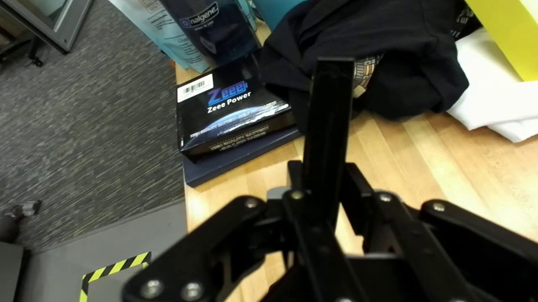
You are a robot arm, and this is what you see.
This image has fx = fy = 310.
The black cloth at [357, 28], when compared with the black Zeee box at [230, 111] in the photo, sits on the right.
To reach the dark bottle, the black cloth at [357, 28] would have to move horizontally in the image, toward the left.
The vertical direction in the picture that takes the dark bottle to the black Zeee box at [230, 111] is down.
